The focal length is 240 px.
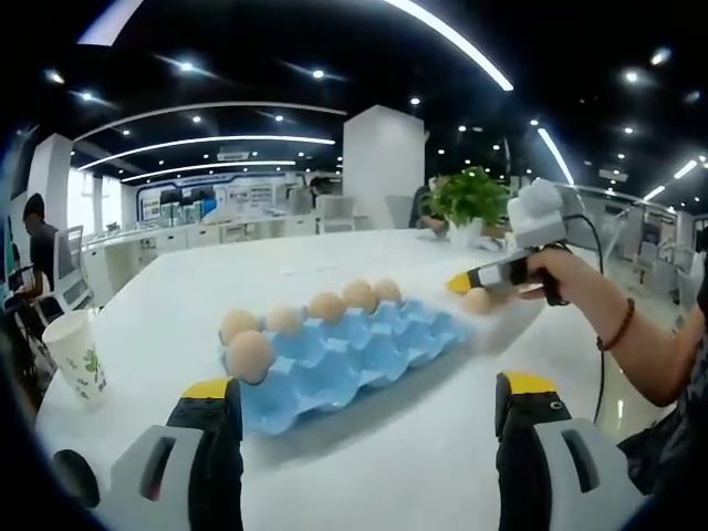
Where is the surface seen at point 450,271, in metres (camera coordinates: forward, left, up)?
(0.555, -0.217, -0.005)

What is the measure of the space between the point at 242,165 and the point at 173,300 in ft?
20.468

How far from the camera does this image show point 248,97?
272.3cm

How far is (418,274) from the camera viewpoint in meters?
0.528

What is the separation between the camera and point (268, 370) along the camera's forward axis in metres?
0.154

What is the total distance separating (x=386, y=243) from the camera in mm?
905

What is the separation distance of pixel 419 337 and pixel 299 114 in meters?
4.811

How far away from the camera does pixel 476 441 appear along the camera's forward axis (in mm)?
122

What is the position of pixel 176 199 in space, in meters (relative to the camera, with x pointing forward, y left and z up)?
(4.127, 4.492, 1.680)

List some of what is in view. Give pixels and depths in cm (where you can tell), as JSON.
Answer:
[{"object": "potted plant", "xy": [470, 204], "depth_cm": 80.3}, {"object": "paper cup", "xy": [76, 354]}]

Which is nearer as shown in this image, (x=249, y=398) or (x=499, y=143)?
(x=249, y=398)

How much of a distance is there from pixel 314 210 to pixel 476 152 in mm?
3931

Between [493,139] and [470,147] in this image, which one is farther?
[470,147]

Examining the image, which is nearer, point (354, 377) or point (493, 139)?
point (354, 377)

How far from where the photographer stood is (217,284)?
43.3 centimetres

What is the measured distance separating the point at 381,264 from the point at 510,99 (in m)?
3.922

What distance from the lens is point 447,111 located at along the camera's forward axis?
3309 mm

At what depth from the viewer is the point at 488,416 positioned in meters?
0.144
